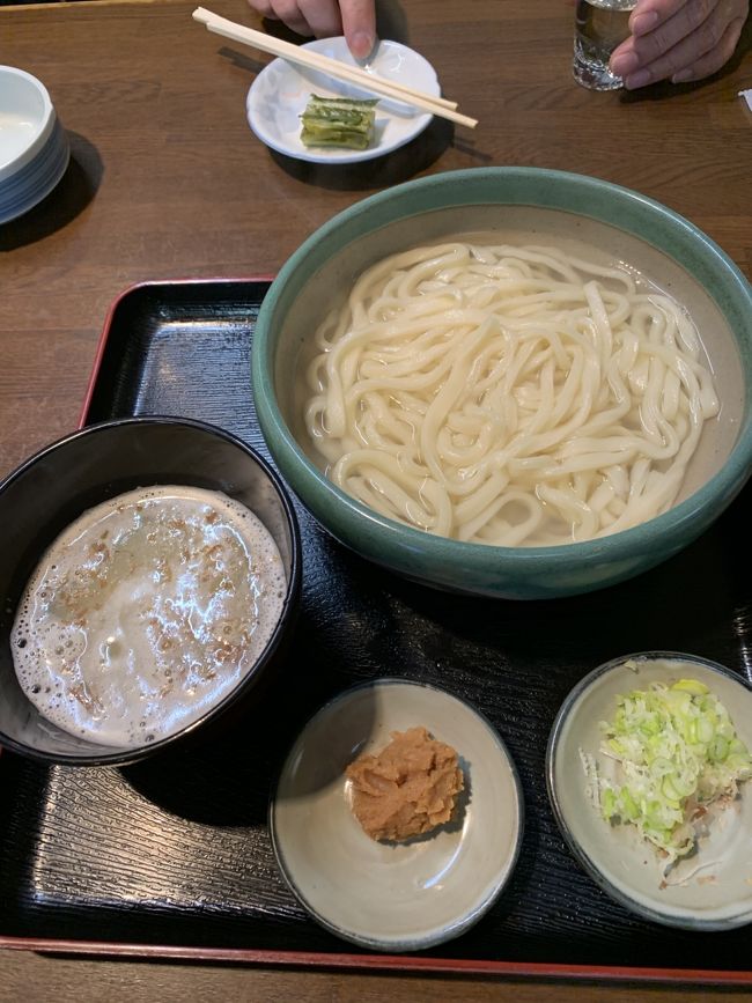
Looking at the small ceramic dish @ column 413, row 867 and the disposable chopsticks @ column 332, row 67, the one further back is the disposable chopsticks.
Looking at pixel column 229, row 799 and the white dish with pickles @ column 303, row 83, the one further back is the white dish with pickles @ column 303, row 83.
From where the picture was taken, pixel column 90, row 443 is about 37.8 cm away.
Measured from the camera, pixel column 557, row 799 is 34.9 cm away.
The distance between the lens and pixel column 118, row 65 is 65.5 cm.
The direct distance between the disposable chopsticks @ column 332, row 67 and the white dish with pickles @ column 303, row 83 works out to 4.1 cm.
